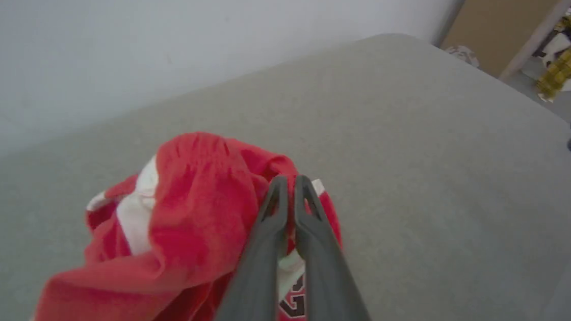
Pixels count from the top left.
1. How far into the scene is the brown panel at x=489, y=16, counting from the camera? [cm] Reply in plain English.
The distance from the camera to the brown panel at x=489, y=16 is 76.3 cm.
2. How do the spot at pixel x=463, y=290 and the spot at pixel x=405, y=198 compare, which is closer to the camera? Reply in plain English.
Checking the spot at pixel x=463, y=290 against the spot at pixel x=405, y=198, the one with less depth is the spot at pixel x=463, y=290.
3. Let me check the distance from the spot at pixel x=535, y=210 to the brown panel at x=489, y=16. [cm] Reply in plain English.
In the real scene, the spot at pixel x=535, y=210 and the brown panel at x=489, y=16 are separated by 82.6 cm, point to point.
